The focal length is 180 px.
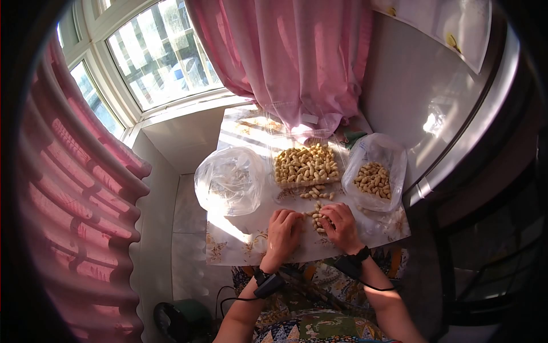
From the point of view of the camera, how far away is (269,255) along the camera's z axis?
373 mm

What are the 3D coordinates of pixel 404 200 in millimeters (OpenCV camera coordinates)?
(386, 105, 453)

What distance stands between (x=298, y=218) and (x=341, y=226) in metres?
0.12

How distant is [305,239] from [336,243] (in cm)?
8.4

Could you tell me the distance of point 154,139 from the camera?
83.2cm

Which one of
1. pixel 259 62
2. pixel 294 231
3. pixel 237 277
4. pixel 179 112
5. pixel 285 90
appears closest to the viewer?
pixel 294 231

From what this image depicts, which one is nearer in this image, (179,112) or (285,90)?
(285,90)

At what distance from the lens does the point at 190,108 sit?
752mm

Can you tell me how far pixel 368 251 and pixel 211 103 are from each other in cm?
89.0

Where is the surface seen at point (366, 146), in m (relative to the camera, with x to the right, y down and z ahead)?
(0.222, -0.057, 0.431)

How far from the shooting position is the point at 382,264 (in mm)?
438

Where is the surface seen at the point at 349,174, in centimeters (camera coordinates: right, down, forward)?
(16.8, 1.6, 42.6)

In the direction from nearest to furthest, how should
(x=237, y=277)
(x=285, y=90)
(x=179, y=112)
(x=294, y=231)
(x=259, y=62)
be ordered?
(x=294, y=231) → (x=237, y=277) → (x=259, y=62) → (x=285, y=90) → (x=179, y=112)

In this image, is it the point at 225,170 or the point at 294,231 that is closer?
the point at 294,231

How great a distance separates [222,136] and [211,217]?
31.7 centimetres

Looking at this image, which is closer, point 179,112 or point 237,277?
point 237,277

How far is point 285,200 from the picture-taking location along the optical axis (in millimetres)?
487

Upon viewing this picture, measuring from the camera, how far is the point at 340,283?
1.571 ft

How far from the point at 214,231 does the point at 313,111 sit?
1.761 feet

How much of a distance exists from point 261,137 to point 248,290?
492mm

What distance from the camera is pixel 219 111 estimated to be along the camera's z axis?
796 millimetres

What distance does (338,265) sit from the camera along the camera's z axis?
0.35 metres

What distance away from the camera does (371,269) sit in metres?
0.32
